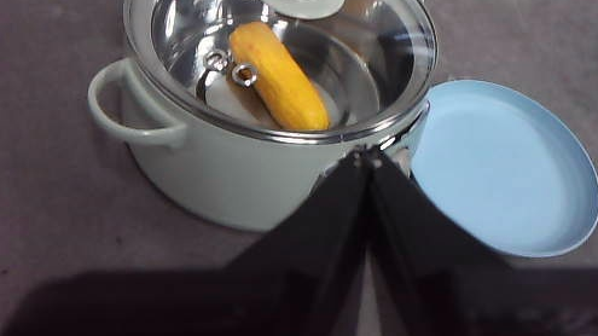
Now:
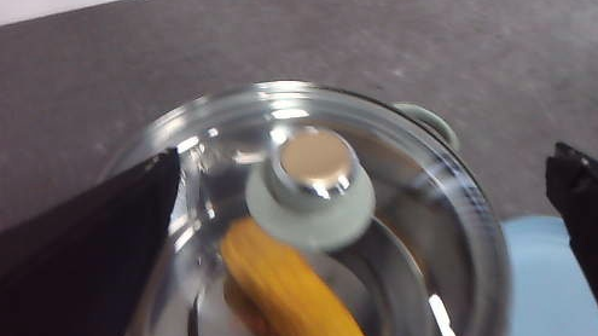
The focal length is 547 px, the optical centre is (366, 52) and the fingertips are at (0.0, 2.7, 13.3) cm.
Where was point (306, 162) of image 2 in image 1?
out of view
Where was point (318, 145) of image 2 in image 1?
out of view
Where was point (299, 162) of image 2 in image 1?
out of view
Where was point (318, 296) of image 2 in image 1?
[294, 74]
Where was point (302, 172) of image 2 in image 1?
out of view
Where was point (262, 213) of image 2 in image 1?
out of view
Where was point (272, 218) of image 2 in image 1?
out of view
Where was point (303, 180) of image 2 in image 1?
out of view
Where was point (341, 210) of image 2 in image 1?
out of view
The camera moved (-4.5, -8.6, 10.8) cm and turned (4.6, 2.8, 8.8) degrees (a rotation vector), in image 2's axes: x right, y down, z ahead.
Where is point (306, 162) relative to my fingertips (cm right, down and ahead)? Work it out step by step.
In image 1: out of view, so can't triangulate
Depth ≈ 29.5 cm
Right of the camera = (x − centre x) × depth / focal length = (306 − 366) × 29.5 / 547 = -3.2 cm
Down from the camera = (y − centre y) × depth / focal length = (162 − 52) × 29.5 / 547 = 5.9 cm
From the fingertips = (right, down, depth) − fingertips = (-3.2, 5.9, 29.5) − (0.0, 2.7, 13.3) = (-3.2, 3.2, 16.2) cm
Between the fingers? no
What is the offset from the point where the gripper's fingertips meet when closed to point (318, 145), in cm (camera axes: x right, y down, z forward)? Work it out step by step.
In image 1: out of view, so can't triangulate
Depth ≈ 30.6 cm
Right of the camera = (x − centre x) × depth / focal length = (318 − 366) × 30.6 / 547 = -2.7 cm
Down from the camera = (y − centre y) × depth / focal length = (145 − 52) × 30.6 / 547 = 5.2 cm
From the fingertips = (right, down, depth) − fingertips = (-2.7, 5.2, 30.6) − (0.0, 2.7, 13.3) = (-2.7, 2.5, 17.3) cm
Between the fingers? no
